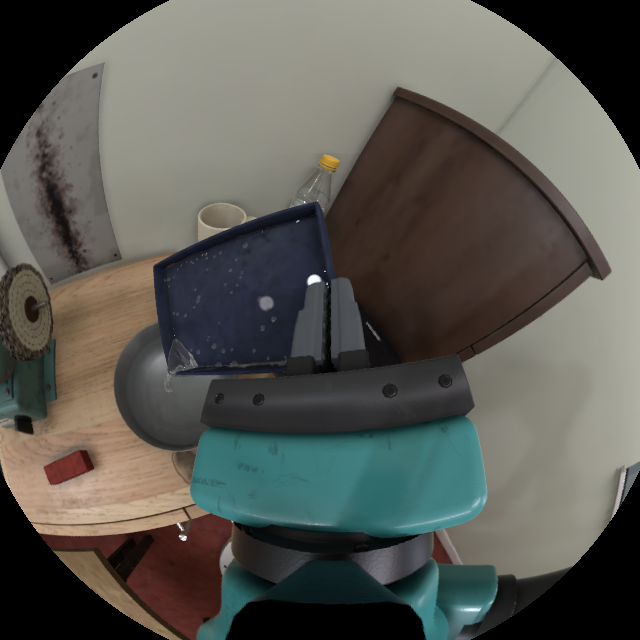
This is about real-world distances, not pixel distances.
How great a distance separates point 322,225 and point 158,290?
6.57 inches

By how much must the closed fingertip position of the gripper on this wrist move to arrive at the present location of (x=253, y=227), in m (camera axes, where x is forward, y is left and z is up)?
(0.012, 0.058, 0.059)

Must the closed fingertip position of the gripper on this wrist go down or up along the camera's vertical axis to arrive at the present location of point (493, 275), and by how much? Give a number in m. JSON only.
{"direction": "up", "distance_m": 0.050}

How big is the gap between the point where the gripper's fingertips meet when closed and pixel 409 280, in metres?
0.252

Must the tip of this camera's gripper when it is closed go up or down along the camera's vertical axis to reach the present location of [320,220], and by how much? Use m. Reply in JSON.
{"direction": "up", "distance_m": 0.054}

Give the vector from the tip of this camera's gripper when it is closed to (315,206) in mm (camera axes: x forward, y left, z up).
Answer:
(-5, 12, 64)

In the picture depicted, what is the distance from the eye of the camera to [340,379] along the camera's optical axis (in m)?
0.066

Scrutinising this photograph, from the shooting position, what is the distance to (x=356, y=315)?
93 mm

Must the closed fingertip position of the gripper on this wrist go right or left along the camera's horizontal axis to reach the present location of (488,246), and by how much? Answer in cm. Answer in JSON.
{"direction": "right", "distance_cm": 21.6}

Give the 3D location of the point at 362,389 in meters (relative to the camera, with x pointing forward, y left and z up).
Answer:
(0.062, -0.013, -0.021)

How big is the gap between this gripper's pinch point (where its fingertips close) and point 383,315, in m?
0.290

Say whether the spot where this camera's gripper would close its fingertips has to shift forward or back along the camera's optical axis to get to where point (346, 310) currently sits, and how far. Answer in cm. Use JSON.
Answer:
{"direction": "back", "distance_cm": 3.5}

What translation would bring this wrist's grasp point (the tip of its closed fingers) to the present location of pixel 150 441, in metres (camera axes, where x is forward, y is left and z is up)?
(0.012, 0.181, -0.133)

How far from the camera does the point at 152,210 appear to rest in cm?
22.9

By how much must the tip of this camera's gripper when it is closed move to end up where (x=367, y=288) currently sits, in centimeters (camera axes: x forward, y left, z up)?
(28.3, -8.6, 5.3)

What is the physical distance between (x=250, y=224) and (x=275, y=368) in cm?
10.4

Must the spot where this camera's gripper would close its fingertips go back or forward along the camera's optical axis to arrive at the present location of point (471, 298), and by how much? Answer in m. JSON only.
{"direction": "forward", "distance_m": 0.120}

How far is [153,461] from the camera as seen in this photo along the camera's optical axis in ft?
0.536

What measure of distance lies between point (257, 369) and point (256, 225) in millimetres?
105

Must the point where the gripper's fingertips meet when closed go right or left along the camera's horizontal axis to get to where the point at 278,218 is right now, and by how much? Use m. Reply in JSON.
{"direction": "left", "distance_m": 0.038}
